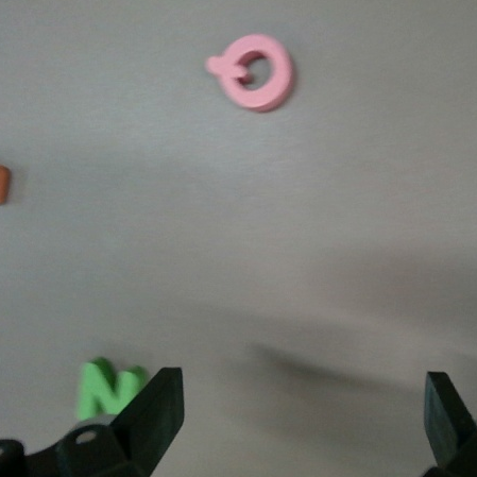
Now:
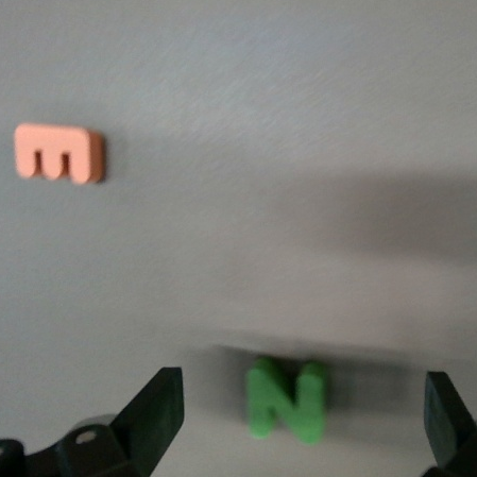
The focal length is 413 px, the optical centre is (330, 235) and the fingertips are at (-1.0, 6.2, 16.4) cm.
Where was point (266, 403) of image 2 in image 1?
[93, 392]
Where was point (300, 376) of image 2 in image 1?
[122, 372]
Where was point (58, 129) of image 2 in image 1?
out of view
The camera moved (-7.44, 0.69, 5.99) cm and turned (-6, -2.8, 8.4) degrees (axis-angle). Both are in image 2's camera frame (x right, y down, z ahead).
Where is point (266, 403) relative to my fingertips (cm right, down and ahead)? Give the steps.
In image 1: (93, 392)
Lens distortion: small
Without the rotation = (93, 392) rotated by (6, 2.8, -8.4) degrees = (148, 370)
Parallax in x = 148 - 266 = -118 px
Pixels from centre = 148 - 330 = -182 px
Depth = (focal length * move right - pixels from centre * move ahead) / parallax = (413 * (-7.44) - (-182) * 5.99) / (-118) = (-3072.72 - (-1090.18)) / (-118) = -1982.54 / (-118) = 16.8 cm
Right of the camera = (x - centre x) * depth / focal length = (266 - 330) * 16.8 / 413 = -2.6 cm
Down from the camera = (y - centre y) * depth / focal length = (403 - 235) * 16.8 / 413 = 6.8 cm
Offset = (right, down, depth) - fingertips = (-2.6, 6.8, 16.8) - (-1.0, 6.2, 16.4) = (-1.6, 0.6, 0.4) cm
Would the fingertips close on that exact spot? yes
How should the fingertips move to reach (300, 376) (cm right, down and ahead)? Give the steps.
In image 1: (122, 372)
Lens distortion: small
Without the rotation = (122, 372) rotated by (6, 2.8, -8.4) degrees = (170, 349)
Parallax in x = 170 - 300 = -130 px
Pixels from centre = 170 - 330 = -160 px
Depth = (focal length * move right - pixels from centre * move ahead) / parallax = (413 * (-7.44) - (-160) * 5.99) / (-130) = (-3072.72 - (-958.4)) / (-130) = -2114.32 / (-130) = 16.3 cm
Right of the camera = (x - centre x) * depth / focal length = (300 - 330) * 16.3 / 413 = -1.2 cm
Down from the camera = (y - centre y) * depth / focal length = (376 - 235) * 16.3 / 413 = 5.6 cm
Offset = (right, down, depth) - fingertips = (-1.2, 5.6, 16.3) - (-1.0, 6.2, 16.4) = (-0.2, -0.6, -0.1) cm
Would the fingertips close on that exact spot? yes
